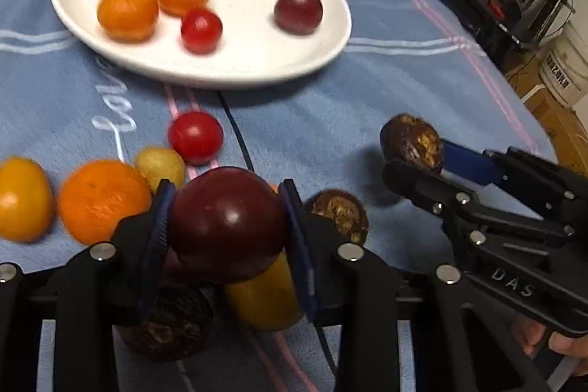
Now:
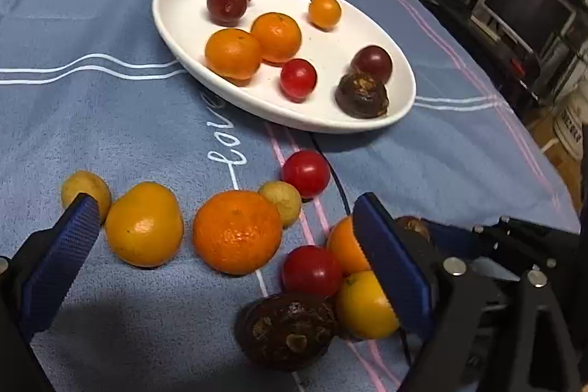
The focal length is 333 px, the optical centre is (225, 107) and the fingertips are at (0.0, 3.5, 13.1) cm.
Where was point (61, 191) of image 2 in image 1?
out of view
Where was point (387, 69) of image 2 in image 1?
[316, 10]
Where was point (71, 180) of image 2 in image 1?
out of view
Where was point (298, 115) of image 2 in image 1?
[194, 71]
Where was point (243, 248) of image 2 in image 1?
[96, 223]
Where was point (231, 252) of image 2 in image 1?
[83, 226]
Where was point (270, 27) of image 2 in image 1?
out of view
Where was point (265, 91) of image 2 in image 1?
[161, 49]
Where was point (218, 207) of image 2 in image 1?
[76, 179]
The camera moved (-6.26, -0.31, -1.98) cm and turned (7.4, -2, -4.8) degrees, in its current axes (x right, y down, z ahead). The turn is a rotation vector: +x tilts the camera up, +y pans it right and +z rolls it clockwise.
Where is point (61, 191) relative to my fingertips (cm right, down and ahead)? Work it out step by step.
Same point in image 1: out of view, so can't triangulate
Depth by eye ≈ 15.2 cm
Right of the camera ≈ -8.3 cm
Down from the camera ≈ 4.3 cm
Offset = (right, down, depth) − fingertips = (-8.3, 4.3, 15.2) − (0.0, 3.5, 13.1) = (-8.3, 0.8, 2.1) cm
Between the fingers? no
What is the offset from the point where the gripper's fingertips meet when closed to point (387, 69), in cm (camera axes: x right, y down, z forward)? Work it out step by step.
Same point in image 1: (316, 10)
Lens distortion: too large to triangulate
Depth by eye ≈ 27.9 cm
Right of the camera ≈ 14.9 cm
Down from the camera ≈ -3.5 cm
Offset = (right, down, depth) − fingertips = (14.9, -3.5, 27.9) − (0.0, 3.5, 13.1) = (14.9, -7.0, 14.8) cm
Between the fingers? no
